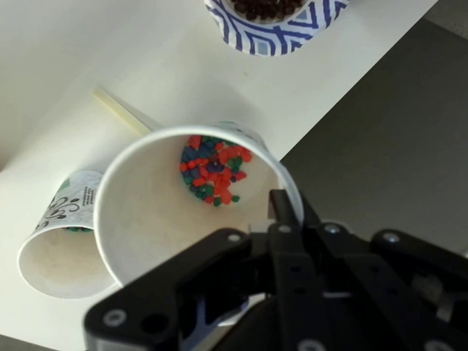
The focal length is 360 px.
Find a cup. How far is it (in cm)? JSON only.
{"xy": [62, 268], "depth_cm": 34.2}
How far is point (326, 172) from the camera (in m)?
0.559
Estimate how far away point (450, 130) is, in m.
0.531
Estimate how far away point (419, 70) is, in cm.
52.2
